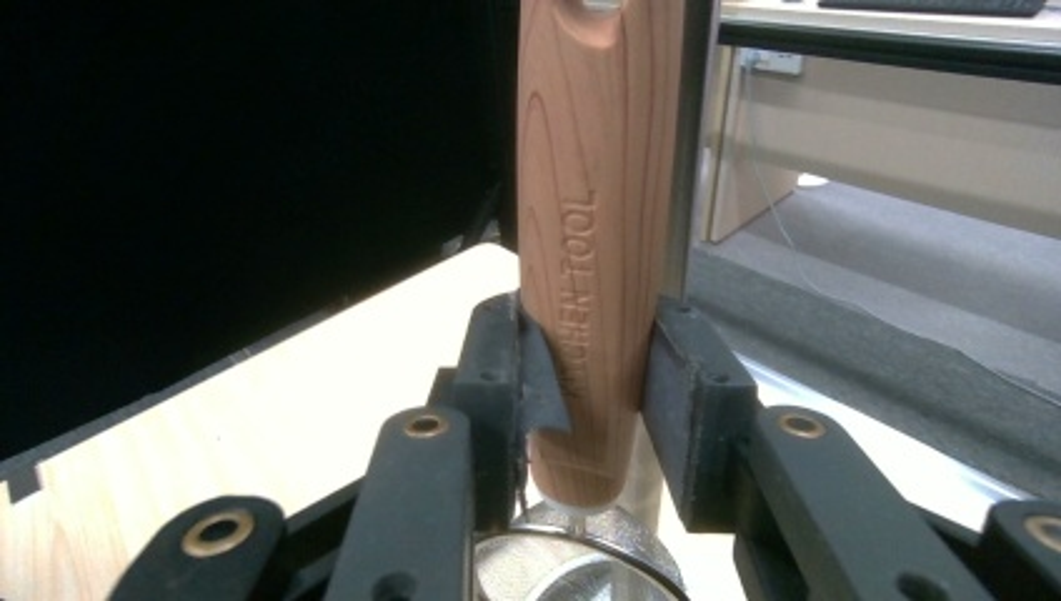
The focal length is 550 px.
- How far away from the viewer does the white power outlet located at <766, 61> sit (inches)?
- 61.7 inches
